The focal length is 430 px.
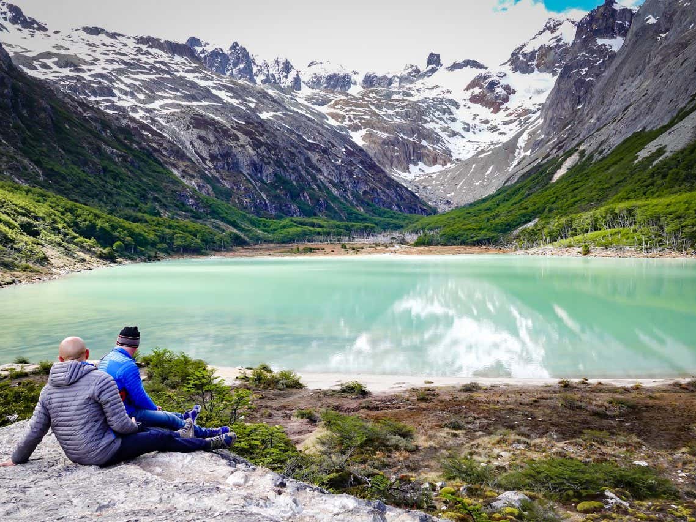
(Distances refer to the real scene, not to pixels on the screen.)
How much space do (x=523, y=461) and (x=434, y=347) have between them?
16539 mm

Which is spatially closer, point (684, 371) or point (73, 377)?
point (73, 377)

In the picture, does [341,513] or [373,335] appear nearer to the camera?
[341,513]

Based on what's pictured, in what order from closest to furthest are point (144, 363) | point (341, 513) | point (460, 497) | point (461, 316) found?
point (341, 513) → point (460, 497) → point (144, 363) → point (461, 316)

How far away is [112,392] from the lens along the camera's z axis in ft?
19.9

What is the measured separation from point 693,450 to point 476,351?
15.4 meters

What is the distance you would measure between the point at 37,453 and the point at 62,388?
173 cm

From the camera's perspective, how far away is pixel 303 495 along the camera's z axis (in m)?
5.81

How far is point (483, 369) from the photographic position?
74.9 ft

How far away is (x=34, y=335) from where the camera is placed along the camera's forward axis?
30.7 metres

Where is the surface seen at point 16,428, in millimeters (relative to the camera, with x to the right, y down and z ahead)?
(-6234, 3149, 8068)

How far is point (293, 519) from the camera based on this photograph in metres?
5.21

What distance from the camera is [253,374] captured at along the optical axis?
20057mm

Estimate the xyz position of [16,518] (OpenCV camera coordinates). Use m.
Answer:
(-3.81, 2.96, 4.93)

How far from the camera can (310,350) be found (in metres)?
26.6

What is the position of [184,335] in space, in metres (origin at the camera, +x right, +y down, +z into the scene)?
(-11.77, 5.37, 30.83)

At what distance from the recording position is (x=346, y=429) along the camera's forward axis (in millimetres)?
11982

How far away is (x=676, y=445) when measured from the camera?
11.3 m

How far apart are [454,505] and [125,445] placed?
607cm

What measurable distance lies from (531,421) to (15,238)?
86.5 metres

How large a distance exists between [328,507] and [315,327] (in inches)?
1096

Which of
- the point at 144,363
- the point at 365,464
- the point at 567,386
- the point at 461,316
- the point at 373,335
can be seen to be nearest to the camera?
the point at 365,464

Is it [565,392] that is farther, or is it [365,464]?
[565,392]
